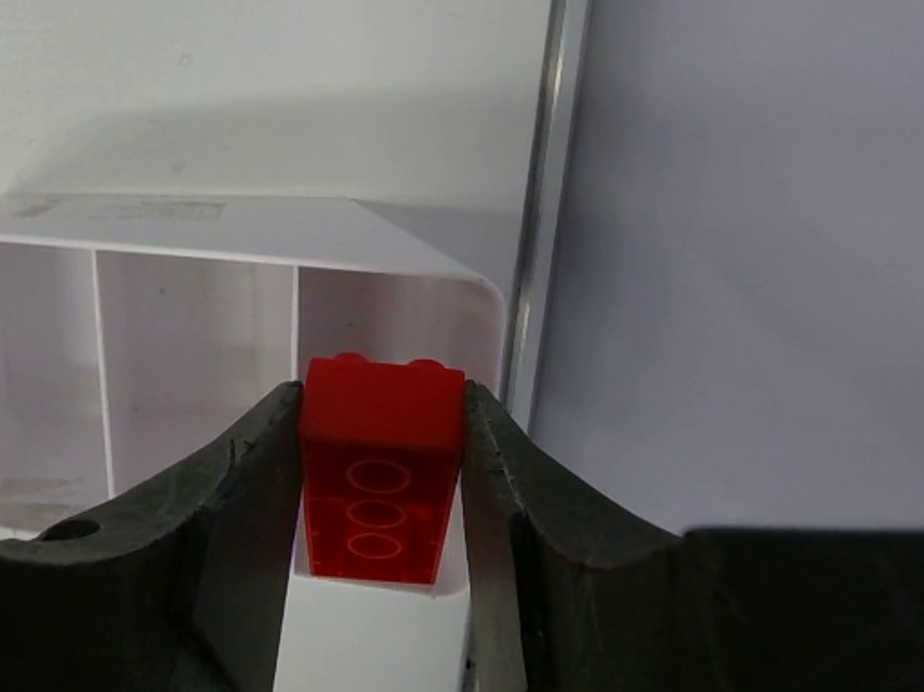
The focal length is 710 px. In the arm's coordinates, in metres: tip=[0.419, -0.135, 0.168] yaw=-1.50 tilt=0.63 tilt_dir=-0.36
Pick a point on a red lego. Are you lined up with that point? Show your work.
Red lego: at (378, 486)
Where the gripper would land if lowered vertically: (381, 398)
Offset right in the image ≈ -0.003 m
Offset up in the image ≈ -0.015 m
Image right, in the arm's axes = (cos(yaw), sin(yaw)) = (cos(-1.50), sin(-1.50)) = (0.071, -0.997)
Image up, in the arm's axes = (-sin(yaw), cos(yaw)) = (0.997, 0.071)
Move = offset right × image right + offset up × image up = -0.003 × (0.071, -0.997) + (-0.015) × (0.997, 0.071) = (-0.015, 0.002) m
New position = tip + move = (0.419, -0.135) + (-0.015, 0.002) = (0.404, -0.133) m
Distance to move = √((-0.015)² + 0.002²) = 0.015 m
Lined up (within 0.02 m)? 0.015 < 0.02, so yes
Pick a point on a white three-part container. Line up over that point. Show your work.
White three-part container: at (178, 214)
Where the gripper would land if lowered vertically: (381, 398)
Offset right in the image ≈ -0.040 m
Offset up in the image ≈ 0.023 m
Image right, in the arm's axes = (cos(yaw), sin(yaw)) = (cos(-1.50), sin(-1.50)) = (0.071, -0.997)
Image up, in the arm's axes = (-sin(yaw), cos(yaw)) = (0.997, 0.071)
Move = offset right × image right + offset up × image up = -0.040 × (0.071, -0.997) + 0.023 × (0.997, 0.071) = (0.020, 0.042) m
New position = tip + move = (0.419, -0.135) + (0.020, 0.042) = (0.439, -0.093) m
Distance to move = √(0.020² + 0.042²) = 0.047 m
Lined up already (within 0.02 m)? 0.047 ≥ 0.02, so no
